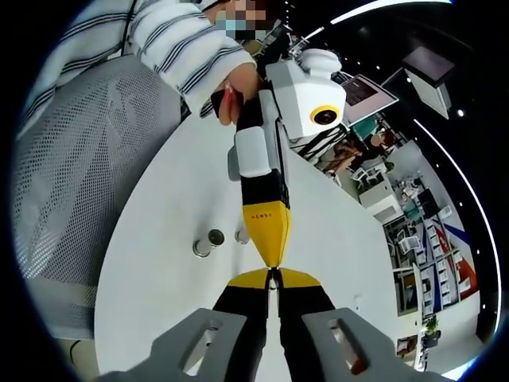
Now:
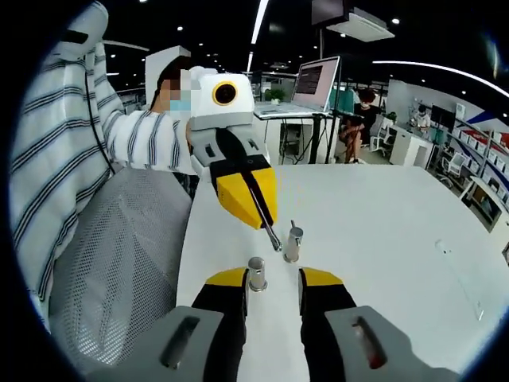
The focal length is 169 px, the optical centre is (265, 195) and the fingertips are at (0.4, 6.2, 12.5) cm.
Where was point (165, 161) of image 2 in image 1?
[177, 78]
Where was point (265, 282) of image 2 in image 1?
[209, 252]
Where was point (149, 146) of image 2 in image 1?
[173, 51]
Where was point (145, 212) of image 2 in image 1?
[129, 113]
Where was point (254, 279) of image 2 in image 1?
[202, 246]
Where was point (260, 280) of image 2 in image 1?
[208, 249]
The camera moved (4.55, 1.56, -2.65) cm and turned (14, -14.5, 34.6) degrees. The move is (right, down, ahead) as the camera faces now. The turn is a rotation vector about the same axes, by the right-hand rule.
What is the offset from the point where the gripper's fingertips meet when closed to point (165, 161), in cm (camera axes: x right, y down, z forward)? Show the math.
Same point in image 1: (177, 78)
Lens distortion: too large to triangulate
Depth by eye ≈ 23.2 cm
Right of the camera ≈ -16.0 cm
Down from the camera ≈ -5.3 cm
Offset = (right, down, depth) - fingertips = (-16.0, -5.3, 23.2) - (0.4, 6.2, 12.5) = (-16.4, -11.5, 10.7) cm
Would the fingertips close on that exact spot? no
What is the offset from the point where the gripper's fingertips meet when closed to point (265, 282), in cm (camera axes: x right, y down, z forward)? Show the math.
Same point in image 1: (209, 252)
Lens distortion: small
Without the rotation = (209, 252) rotated by (-14, 14.5, -34.6) degrees = (306, 311)
Parallax in x = 306 - 265 = 41 px
Pixels from centre = 306 - 265 = 41 px
Depth = (focal length · move right - pixels from centre · move ahead) / parallax = (169 · 4.55 - 41 · (-2.65)) / 41 = (768.95 - (-108.65)) / 41 = 877.6 / 41 = 21.4 cm
Right of the camera ≈ 0.0 cm
Down from the camera ≈ 12.2 cm
Offset = (right, down, depth) - fingertips = (0.0, 12.2, 21.4) - (0.4, 6.2, 12.5) = (-0.4, 6.0, 8.9) cm
Would the fingertips close on that exact spot? no
